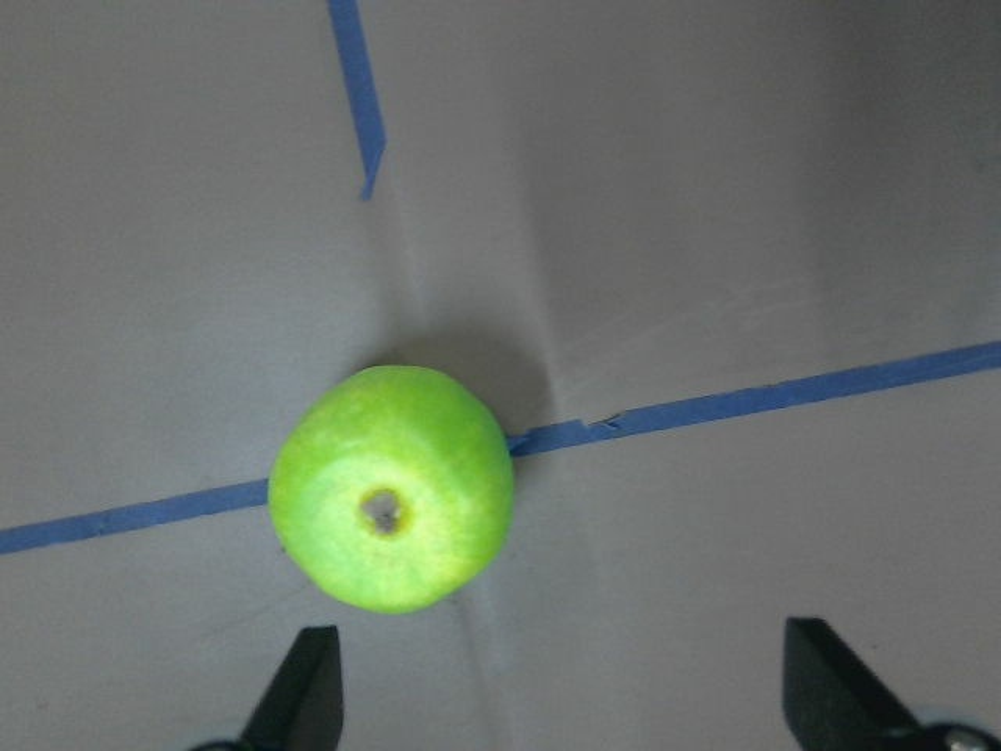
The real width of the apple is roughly 7.5 centimeters.
